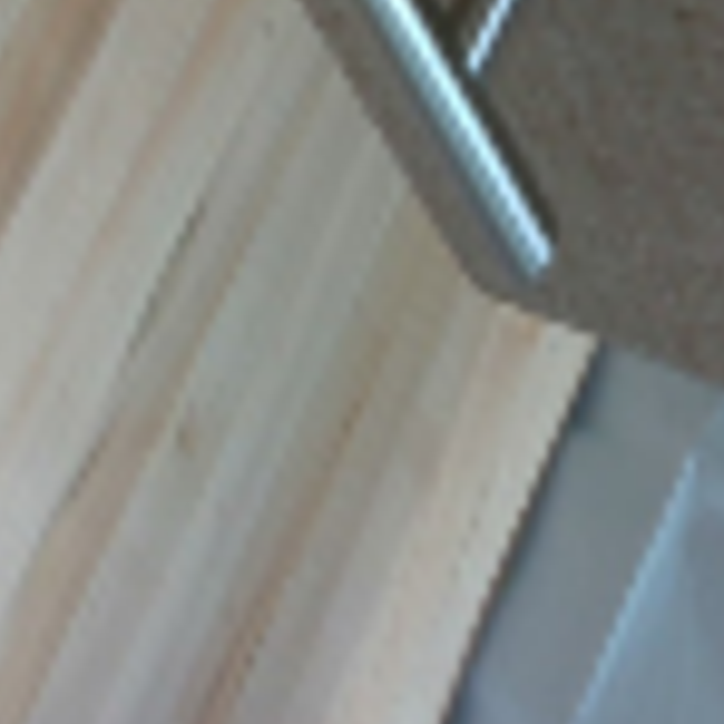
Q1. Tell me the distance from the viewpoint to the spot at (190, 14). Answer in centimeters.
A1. roughly 50.9 cm

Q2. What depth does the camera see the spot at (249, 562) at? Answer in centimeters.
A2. roughly 58.7 cm

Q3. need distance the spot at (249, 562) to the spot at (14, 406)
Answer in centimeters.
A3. roughly 13.9 cm

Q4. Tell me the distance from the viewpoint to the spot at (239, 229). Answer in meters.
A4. roughly 0.545 m

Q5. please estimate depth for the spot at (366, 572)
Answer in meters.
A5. roughly 0.636 m

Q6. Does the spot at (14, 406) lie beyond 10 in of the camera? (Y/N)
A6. Y

